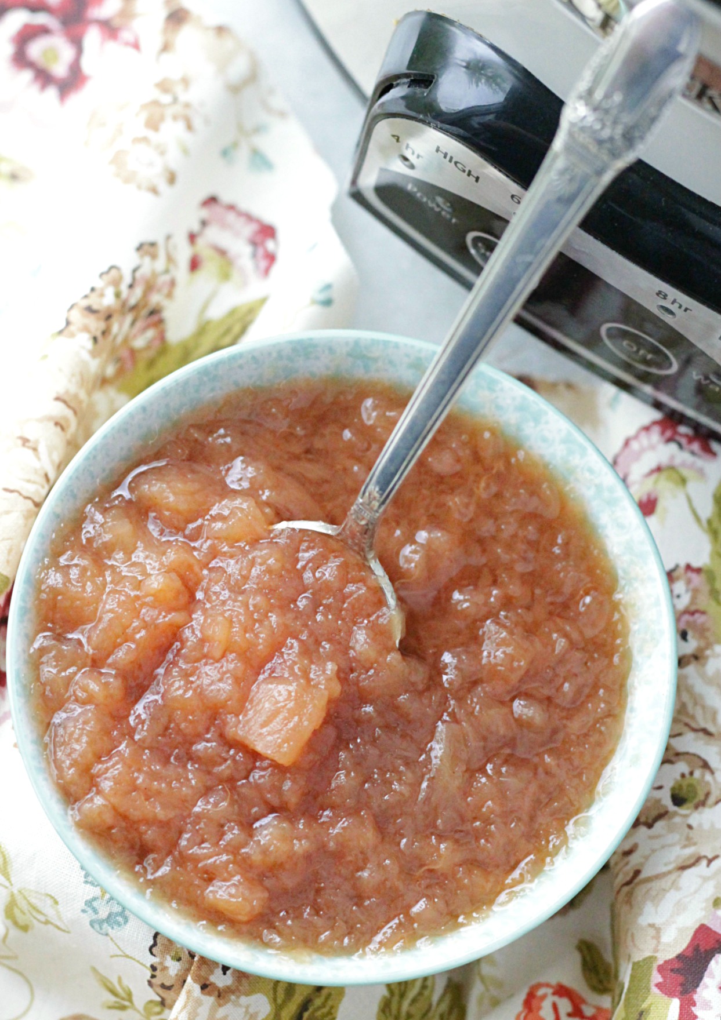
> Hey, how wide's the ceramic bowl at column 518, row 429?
5.8in.
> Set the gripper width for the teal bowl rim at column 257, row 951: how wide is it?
5.4in.
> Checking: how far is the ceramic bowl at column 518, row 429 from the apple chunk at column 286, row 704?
3.5in.
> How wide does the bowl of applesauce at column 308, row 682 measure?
5.7in.
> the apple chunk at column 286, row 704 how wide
0.6in.
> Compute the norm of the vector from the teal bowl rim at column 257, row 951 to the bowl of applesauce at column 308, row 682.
2.3in.
